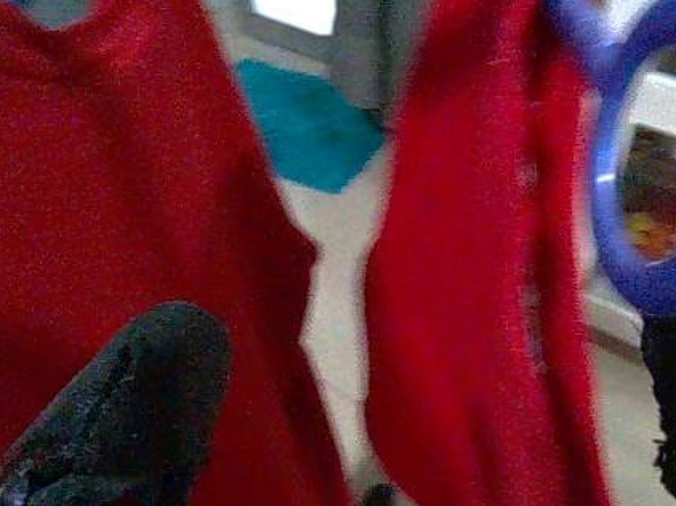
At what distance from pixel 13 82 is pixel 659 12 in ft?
0.48

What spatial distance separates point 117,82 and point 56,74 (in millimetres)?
24

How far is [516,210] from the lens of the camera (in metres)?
0.14

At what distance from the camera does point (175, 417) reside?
0.274 feet

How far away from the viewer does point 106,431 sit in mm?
71

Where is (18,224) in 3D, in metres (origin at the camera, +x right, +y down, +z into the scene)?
(-0.075, -0.006, 0.158)

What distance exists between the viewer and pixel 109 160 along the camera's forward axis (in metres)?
0.20

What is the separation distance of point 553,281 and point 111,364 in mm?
98

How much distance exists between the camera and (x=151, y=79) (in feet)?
0.71

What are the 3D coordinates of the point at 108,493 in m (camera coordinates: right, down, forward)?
(-0.023, 0.025, 0.067)

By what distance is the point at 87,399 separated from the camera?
0.239 feet

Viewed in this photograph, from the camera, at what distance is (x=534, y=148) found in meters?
0.14

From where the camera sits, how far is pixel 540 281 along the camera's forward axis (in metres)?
0.14

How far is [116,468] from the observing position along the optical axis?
7.2 centimetres

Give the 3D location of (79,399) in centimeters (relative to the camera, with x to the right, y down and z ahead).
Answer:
(-2.8, 1.6, 7.3)

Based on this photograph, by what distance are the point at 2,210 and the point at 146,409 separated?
0.321ft
